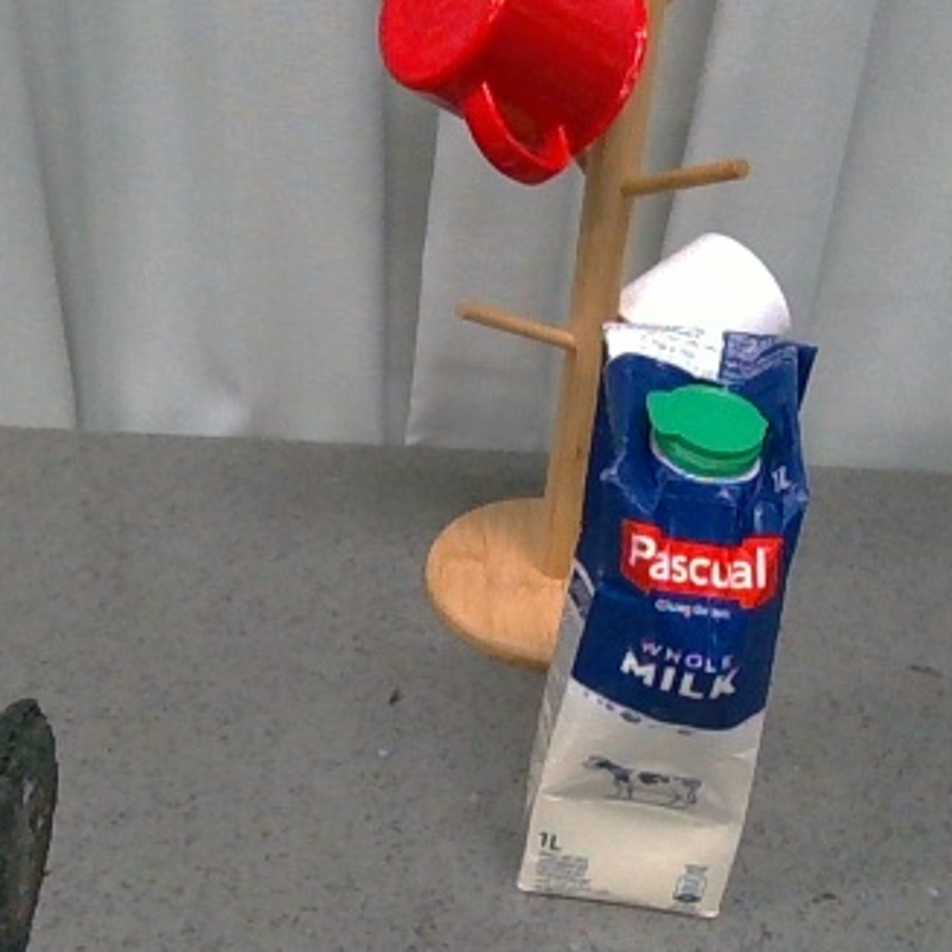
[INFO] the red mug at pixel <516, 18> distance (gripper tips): 32.9 cm
